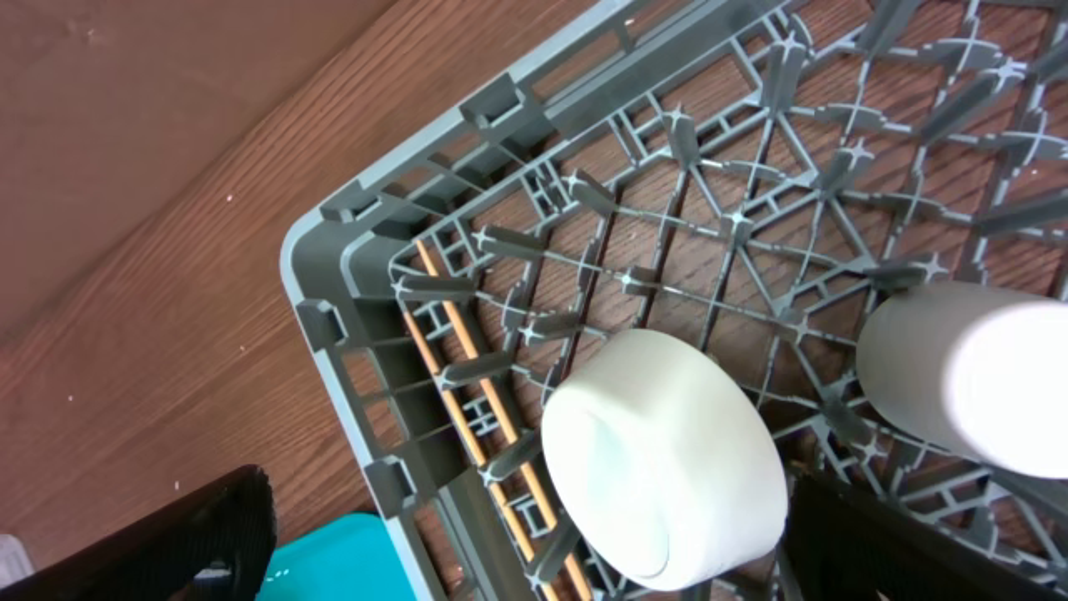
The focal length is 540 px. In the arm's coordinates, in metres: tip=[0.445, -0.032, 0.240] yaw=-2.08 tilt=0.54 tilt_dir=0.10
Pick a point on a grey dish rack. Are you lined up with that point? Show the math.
Grey dish rack: pixel (828, 224)
Spot straight below the gripper: (635, 387)
Offset right in the picture ≈ 0.086 m
Offset up in the picture ≈ 0.077 m
Picture right, in the arm's axes = (cos(yaw), sin(yaw)) = (cos(-2.08), sin(-2.08)) = (-0.487, -0.873)
Picture up, in the arm's axes = (-sin(yaw), cos(yaw)) = (0.873, -0.487)
Move = offset right × picture right + offset up × picture up = 0.086 × (-0.487, -0.873) + 0.077 × (0.873, -0.487) = (0.025, -0.113) m
Target = tip + move = (0.445, -0.032) + (0.025, -0.113) = (0.470, -0.145) m
Length of the move = √(0.025² + (-0.113)²) = 0.116 m
Lined up (within 0.02 m)? 0.116 ≥ 0.02, so no
